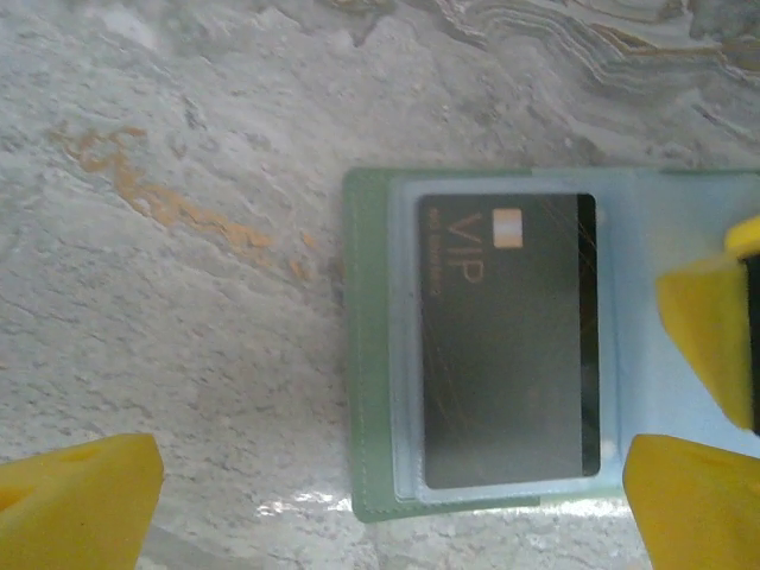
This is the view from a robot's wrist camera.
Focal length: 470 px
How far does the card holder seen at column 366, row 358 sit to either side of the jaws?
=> 0.008m left.
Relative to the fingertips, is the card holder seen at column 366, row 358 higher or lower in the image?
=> Higher.
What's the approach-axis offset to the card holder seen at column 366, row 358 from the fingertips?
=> Around 0.050m.
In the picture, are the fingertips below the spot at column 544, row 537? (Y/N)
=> N.
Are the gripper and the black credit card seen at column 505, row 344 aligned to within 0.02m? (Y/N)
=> N.
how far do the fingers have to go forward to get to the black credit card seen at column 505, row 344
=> Around 0.046m.
